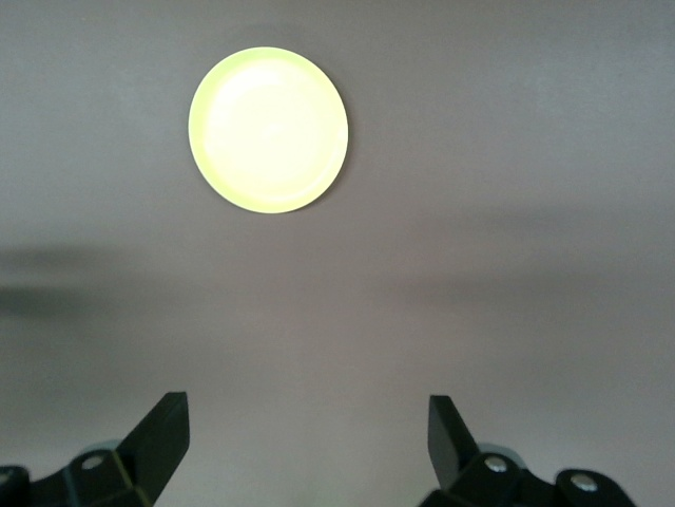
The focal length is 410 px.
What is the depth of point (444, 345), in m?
0.558
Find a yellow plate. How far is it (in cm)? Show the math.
Position in the image: (269, 129)
Endpoints: (209, 71), (327, 189)
Size in pixels = √((327 − 209)² + (189 − 71)²) = 167 px
Actual size ≈ 18.6 cm
Depth = focal length × actual size ÷ size in pixels = 410 × 18.6 ÷ 167 = 45.7 cm
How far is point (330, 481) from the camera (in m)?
0.624
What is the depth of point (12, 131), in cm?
49.0
